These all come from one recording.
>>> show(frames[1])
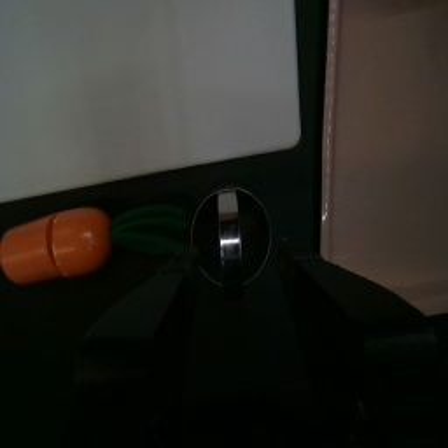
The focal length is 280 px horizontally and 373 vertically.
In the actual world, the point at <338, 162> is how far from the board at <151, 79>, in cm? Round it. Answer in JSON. {"estimate_cm": 14}
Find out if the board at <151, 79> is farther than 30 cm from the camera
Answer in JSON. {"estimate": false}
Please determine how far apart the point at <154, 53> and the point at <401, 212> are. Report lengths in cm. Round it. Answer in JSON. {"estimate_cm": 19}
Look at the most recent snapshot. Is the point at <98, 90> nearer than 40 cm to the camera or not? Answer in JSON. {"estimate": true}
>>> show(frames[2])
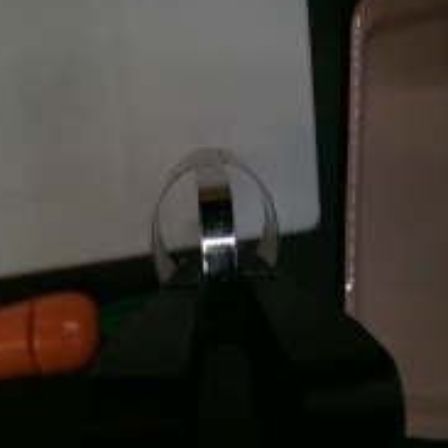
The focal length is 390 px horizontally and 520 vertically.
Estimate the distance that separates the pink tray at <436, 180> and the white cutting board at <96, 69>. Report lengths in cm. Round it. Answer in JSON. {"estimate_cm": 22}
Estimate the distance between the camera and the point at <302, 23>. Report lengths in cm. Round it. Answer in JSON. {"estimate_cm": 23}
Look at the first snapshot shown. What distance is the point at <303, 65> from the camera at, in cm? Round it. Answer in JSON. {"estimate_cm": 19}
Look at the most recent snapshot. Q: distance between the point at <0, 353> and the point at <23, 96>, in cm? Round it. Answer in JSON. {"estimate_cm": 12}
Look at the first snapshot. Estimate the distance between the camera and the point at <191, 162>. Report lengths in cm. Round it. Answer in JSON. {"estimate_cm": 20}
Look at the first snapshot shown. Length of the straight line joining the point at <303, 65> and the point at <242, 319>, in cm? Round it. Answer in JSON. {"estimate_cm": 15}
